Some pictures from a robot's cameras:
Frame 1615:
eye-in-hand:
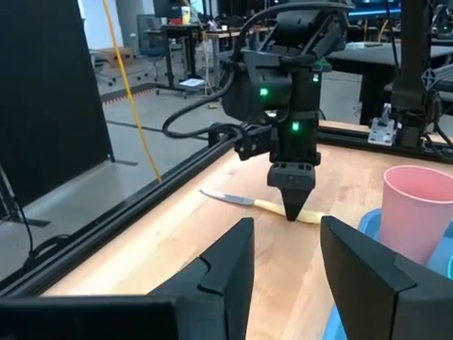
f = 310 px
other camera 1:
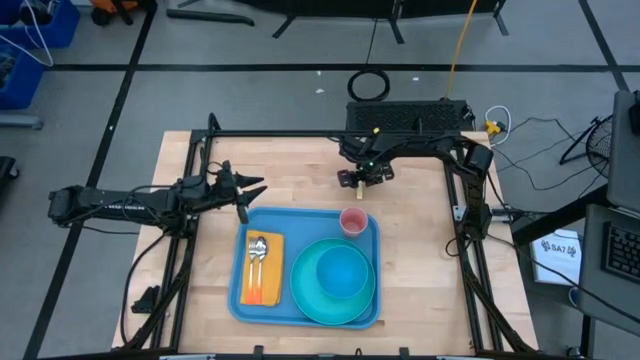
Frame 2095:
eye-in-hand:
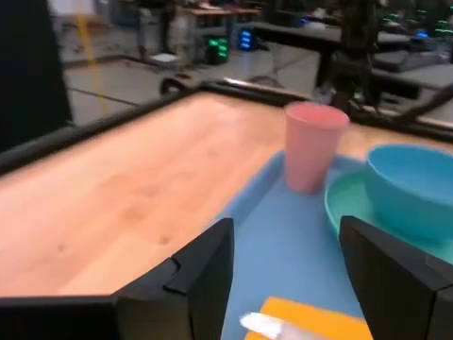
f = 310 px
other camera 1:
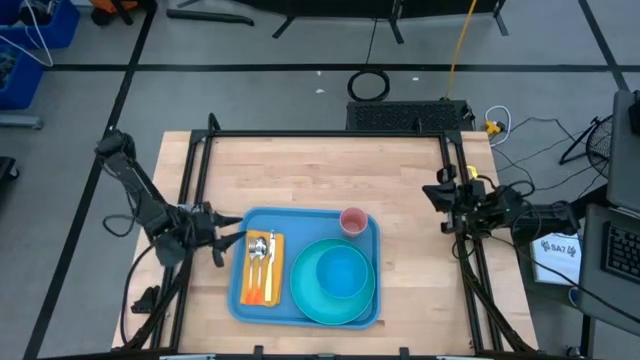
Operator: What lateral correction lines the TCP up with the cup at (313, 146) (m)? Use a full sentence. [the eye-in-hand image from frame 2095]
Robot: Measured left/right from the fingertips, the cup at (313, 146) sits 0.063 m to the right.
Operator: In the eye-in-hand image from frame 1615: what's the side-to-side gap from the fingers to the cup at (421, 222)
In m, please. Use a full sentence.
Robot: Lining my fingers up with the cup at (421, 222) takes a sideways move of 0.166 m to the right.
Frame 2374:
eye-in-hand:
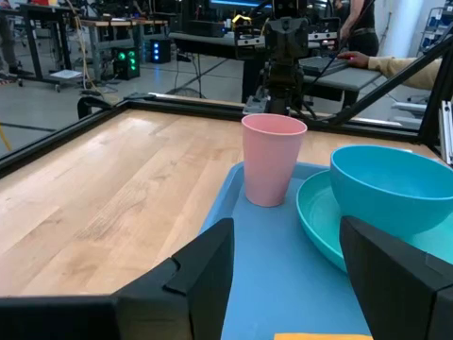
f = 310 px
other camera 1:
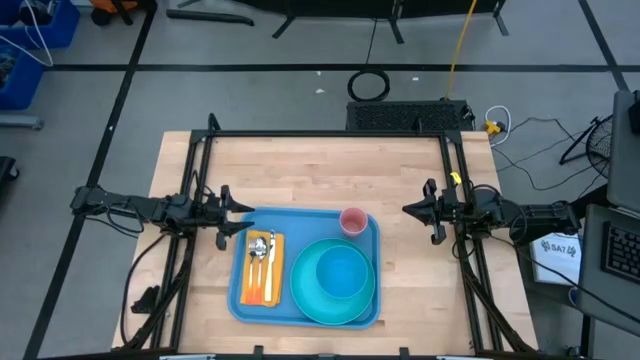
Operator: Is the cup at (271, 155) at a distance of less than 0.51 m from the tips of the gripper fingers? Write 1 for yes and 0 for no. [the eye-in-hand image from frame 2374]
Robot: 1
